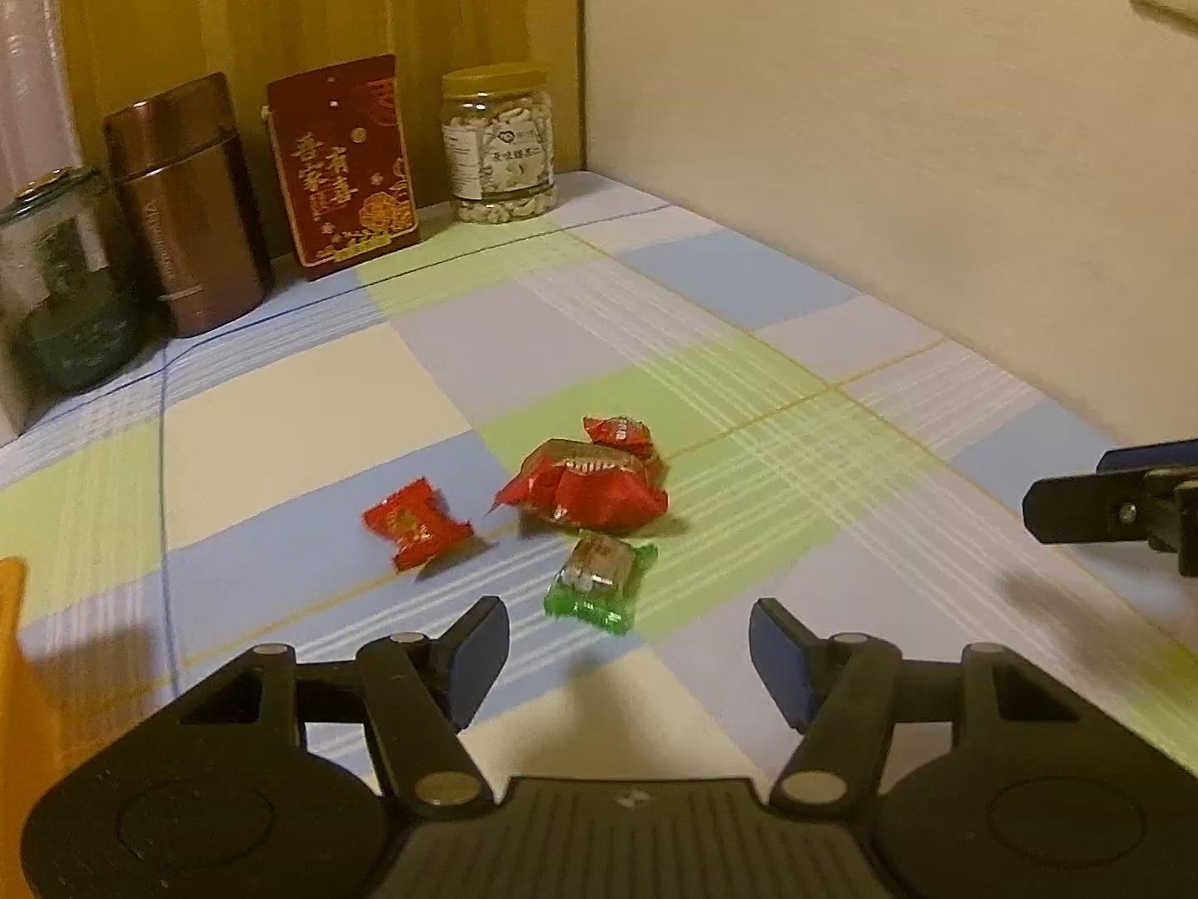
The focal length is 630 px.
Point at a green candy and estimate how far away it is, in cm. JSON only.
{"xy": [599, 574], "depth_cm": 21.9}
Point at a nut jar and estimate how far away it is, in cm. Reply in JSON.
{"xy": [498, 146], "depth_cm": 47.8}
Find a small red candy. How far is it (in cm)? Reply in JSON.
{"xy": [414, 523], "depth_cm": 23.4}
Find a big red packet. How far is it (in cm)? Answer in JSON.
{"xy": [584, 493], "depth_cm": 23.6}
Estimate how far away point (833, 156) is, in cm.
40.0
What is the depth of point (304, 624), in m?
0.216
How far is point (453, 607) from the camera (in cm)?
22.4
